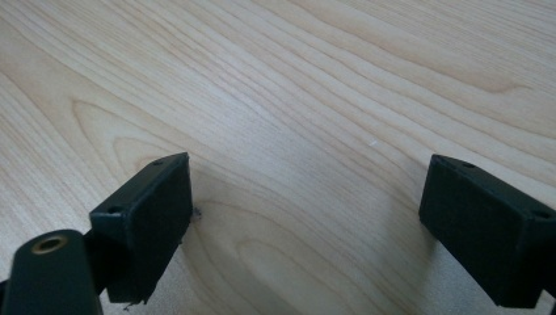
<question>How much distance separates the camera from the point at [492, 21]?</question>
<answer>roughly 0.148 meters</answer>
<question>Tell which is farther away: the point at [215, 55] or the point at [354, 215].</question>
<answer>the point at [215, 55]</answer>
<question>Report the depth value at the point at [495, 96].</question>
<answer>roughly 0.125 meters</answer>
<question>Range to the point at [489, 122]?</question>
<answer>roughly 0.119 meters</answer>
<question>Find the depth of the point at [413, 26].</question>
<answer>roughly 0.147 meters</answer>
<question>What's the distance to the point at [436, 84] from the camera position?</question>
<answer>roughly 0.129 meters</answer>
